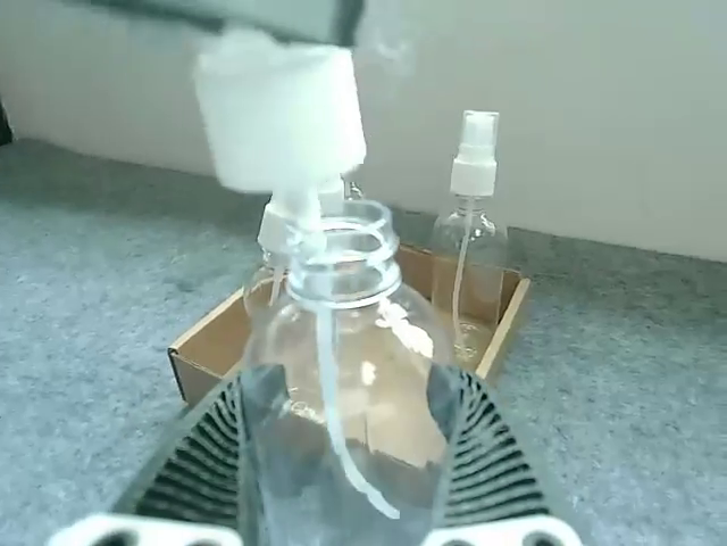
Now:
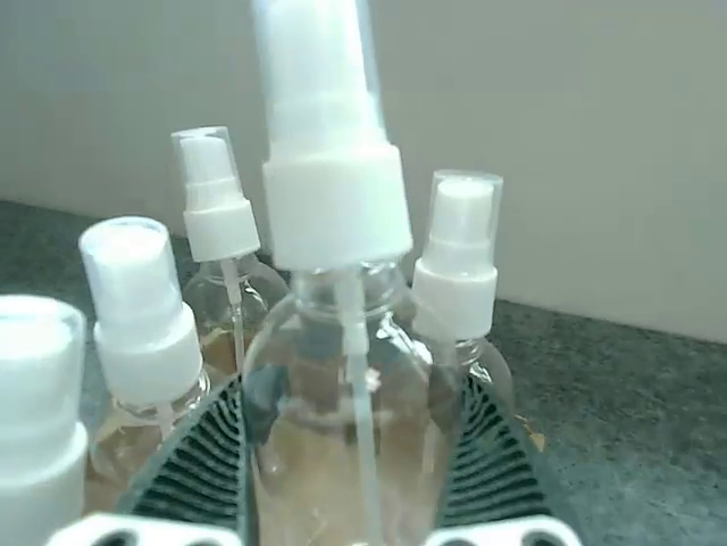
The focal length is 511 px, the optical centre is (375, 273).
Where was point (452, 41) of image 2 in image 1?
[479, 37]
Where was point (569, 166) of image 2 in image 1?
[562, 124]
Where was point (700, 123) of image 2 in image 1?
[650, 90]
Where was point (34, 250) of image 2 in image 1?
[169, 196]
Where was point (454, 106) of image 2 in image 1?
[480, 82]
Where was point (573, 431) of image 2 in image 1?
[557, 300]
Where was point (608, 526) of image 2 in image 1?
[573, 346]
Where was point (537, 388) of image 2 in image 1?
[535, 278]
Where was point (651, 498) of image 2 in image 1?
[604, 334]
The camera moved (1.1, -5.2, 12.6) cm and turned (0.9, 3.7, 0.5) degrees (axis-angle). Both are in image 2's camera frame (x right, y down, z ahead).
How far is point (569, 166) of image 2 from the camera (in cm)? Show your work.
In image 1: (562, 124)
Lens distortion: small
Without the rotation = (562, 124) rotated by (-0.9, -3.7, -0.5) degrees = (523, 134)
Parallax in x = 523 - 569 = -46 px
Pixels from centre = 523 - 375 = 148 px
Depth = (focal length * move right - pixels from centre * move ahead) / parallax = (511 * 1.1 - 148 * 12.6) / (-46) = (562.1 - 1864.8) / (-46) = -1302.7 / (-46) = 28.3 cm
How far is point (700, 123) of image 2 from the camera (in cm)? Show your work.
In image 1: (650, 90)
Lens distortion: small
Without the rotation = (650, 90) rotated by (-0.9, -3.7, -0.5) degrees = (606, 102)
Parallax in x = 606 - 700 = -94 px
Pixels from centre = 606 - 375 = 231 px
Depth = (focal length * move right - pixels from centre * move ahead) / parallax = (511 * 1.1 - 231 * 12.6) / (-94) = (562.1 - 2910.6) / (-94) = -2348.5 / (-94) = 25.0 cm
